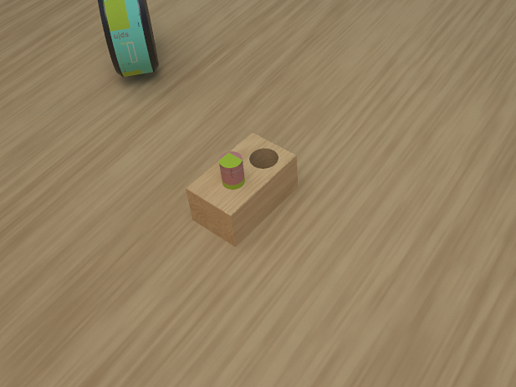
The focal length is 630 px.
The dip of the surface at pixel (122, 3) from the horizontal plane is 38°.
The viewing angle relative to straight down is 43°.
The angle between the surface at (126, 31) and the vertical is 23°.
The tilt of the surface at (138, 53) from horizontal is 87°.
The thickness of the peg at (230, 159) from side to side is 1.5 cm.
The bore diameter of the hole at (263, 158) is 2.0 cm.
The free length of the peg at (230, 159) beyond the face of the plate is 2.0 cm.
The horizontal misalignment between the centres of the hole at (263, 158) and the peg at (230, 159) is 2.8 cm.
